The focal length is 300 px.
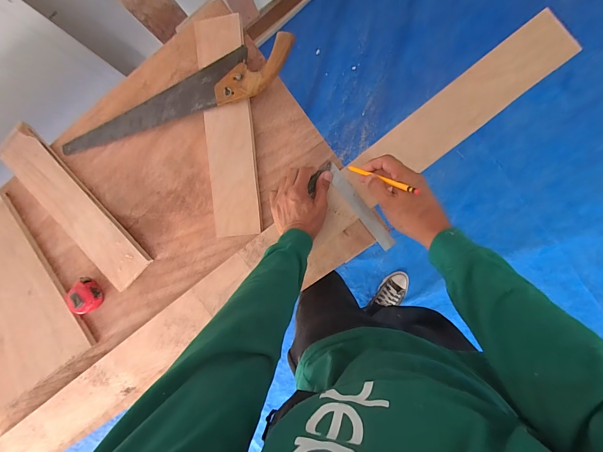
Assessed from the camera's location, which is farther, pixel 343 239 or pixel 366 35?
pixel 366 35

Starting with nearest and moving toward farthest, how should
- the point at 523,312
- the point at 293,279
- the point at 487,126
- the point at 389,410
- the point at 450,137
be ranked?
1. the point at 389,410
2. the point at 523,312
3. the point at 293,279
4. the point at 450,137
5. the point at 487,126

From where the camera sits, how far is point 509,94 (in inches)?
21.16

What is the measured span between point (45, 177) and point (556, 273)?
5.475 ft

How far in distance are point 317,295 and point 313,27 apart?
115.6 centimetres

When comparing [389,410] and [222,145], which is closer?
[389,410]

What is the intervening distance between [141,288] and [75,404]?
0.293 metres

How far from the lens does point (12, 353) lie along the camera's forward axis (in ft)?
2.247

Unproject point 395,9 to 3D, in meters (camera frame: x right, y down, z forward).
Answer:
(0.383, -0.885, 1.223)

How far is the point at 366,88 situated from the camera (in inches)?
48.86

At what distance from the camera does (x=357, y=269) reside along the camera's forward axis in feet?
4.260

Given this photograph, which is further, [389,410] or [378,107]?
[378,107]

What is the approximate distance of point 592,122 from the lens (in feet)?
3.756

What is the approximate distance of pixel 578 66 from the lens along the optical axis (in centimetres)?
110.2

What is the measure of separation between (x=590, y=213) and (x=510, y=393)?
1.259 meters

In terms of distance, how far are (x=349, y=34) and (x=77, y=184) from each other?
116.5cm

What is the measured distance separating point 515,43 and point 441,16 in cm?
89.1

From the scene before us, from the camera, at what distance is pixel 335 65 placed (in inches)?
49.61

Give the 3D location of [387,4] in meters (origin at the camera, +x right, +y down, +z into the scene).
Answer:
(0.350, -0.906, 1.225)

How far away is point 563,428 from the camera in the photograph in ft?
0.881

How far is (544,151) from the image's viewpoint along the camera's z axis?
3.843 ft

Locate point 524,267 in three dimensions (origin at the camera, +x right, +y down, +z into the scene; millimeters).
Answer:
(893, 167, 1200)

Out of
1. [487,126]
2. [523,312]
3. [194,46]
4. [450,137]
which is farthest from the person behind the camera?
[487,126]
